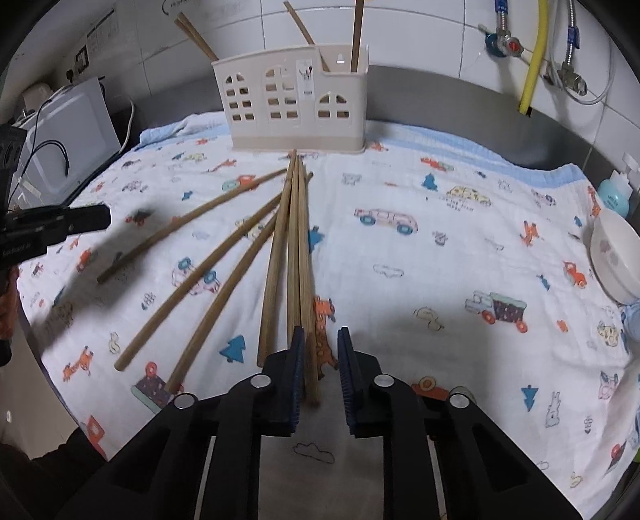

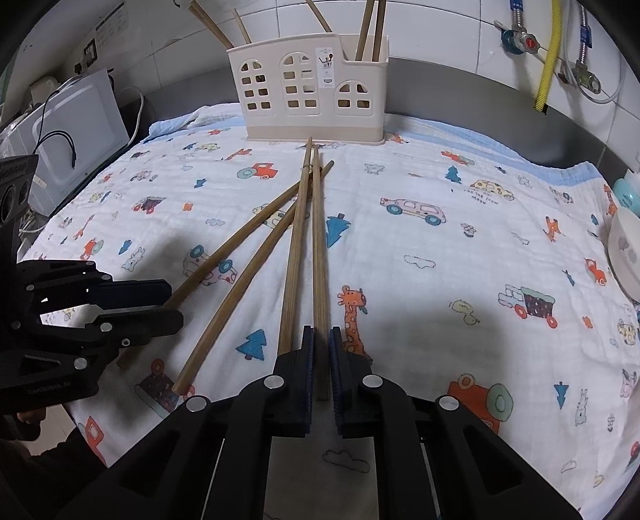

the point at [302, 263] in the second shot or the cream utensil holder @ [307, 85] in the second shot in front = The point at [302, 263] in the second shot.
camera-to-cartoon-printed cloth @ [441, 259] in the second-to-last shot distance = 7.0 in.
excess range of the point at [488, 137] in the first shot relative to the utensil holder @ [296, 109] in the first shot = 2.0 in.
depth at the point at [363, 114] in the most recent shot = 10.0 in.
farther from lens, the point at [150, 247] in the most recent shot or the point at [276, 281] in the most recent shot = The point at [150, 247] in the most recent shot.
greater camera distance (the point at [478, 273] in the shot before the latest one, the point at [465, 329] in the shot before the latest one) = The point at [478, 273] in the shot before the latest one.
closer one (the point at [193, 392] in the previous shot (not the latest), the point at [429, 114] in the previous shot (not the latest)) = The point at [193, 392] in the previous shot (not the latest).
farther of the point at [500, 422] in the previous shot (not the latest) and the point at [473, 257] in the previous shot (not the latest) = The point at [473, 257] in the previous shot (not the latest).
